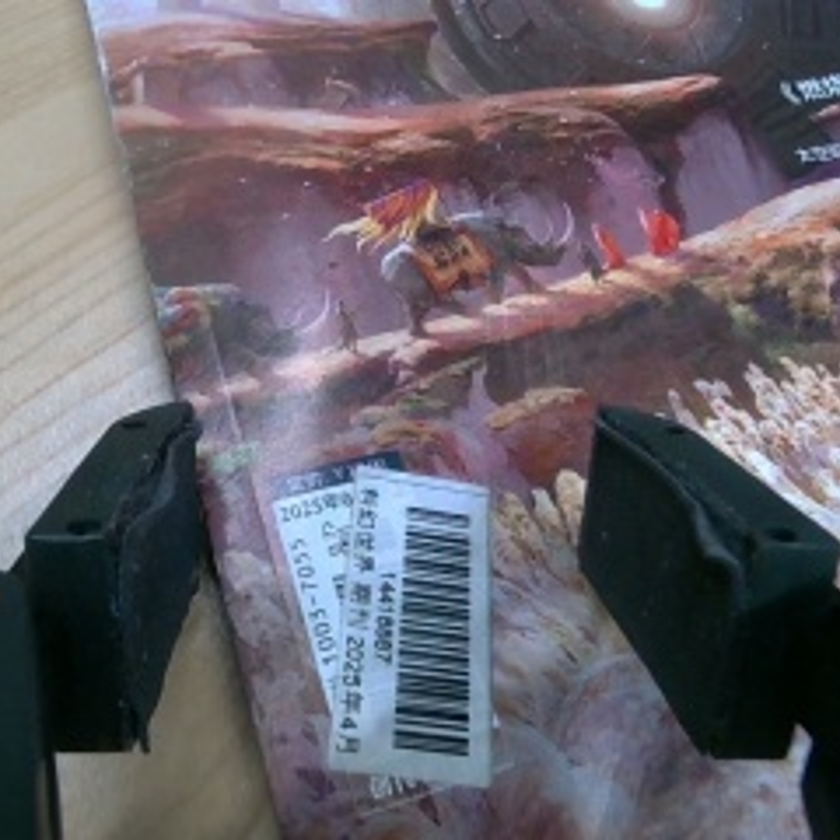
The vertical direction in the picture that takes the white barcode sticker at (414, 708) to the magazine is up.
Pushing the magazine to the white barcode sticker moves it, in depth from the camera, closer
